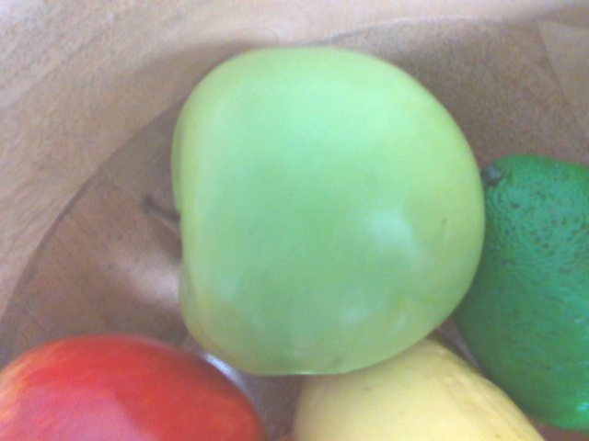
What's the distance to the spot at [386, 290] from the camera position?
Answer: Approximately 101 millimeters
